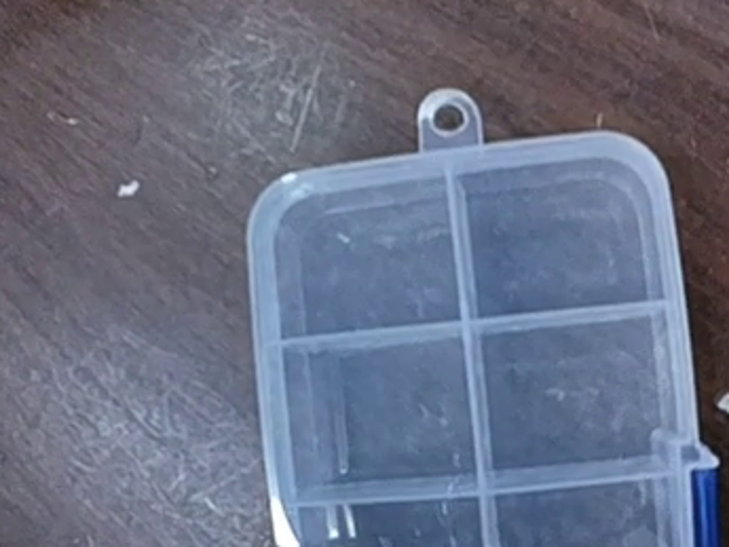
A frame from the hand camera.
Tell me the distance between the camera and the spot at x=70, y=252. It's 14.4 cm away.
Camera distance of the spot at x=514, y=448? Around 11.8 cm.
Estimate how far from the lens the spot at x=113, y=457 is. Close to 13.5 cm.
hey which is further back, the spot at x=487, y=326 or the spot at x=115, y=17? The spot at x=115, y=17 lies farther out.
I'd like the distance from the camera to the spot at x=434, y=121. It's roughly 12.9 cm from the lens.
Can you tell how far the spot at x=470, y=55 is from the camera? About 12.9 cm.
